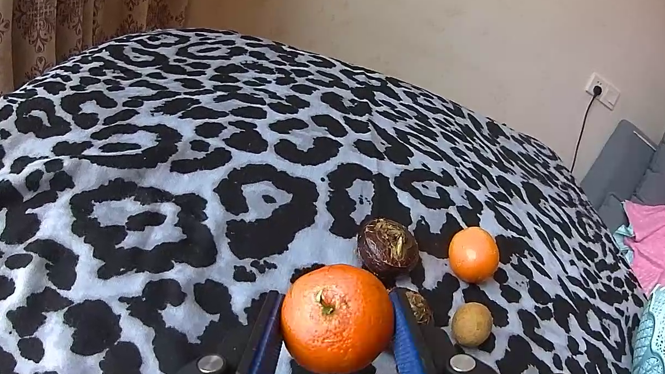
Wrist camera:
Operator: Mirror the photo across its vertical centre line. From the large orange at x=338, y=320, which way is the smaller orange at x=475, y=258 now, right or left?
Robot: left
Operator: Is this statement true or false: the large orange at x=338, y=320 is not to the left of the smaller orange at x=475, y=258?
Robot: false
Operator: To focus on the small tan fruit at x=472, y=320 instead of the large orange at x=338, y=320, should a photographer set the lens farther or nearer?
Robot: farther
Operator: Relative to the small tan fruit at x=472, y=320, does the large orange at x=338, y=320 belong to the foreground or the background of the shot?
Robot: the foreground
